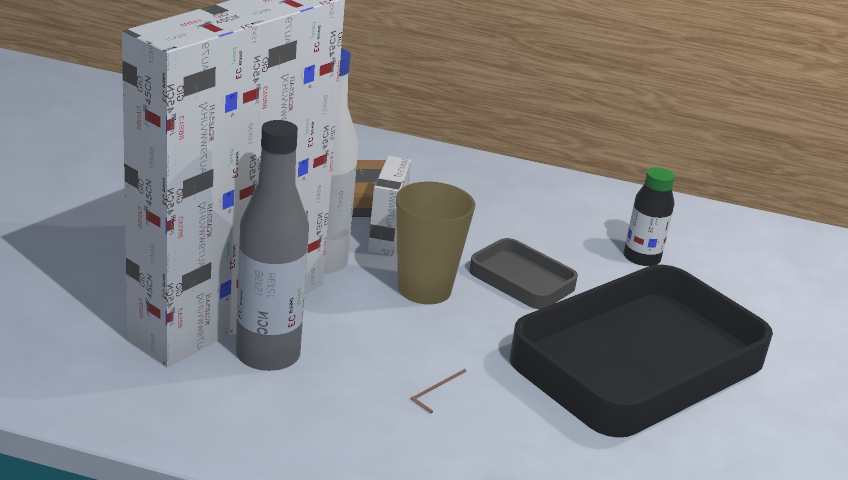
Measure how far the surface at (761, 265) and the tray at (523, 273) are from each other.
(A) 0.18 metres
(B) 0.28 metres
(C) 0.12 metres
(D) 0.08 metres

(B) 0.28 metres

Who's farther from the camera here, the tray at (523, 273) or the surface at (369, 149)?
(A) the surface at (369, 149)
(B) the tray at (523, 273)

(A) the surface at (369, 149)

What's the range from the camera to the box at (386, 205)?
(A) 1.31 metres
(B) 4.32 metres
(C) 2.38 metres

(A) 1.31 metres

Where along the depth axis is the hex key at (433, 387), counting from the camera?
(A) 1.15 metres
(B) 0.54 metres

(A) 1.15 metres

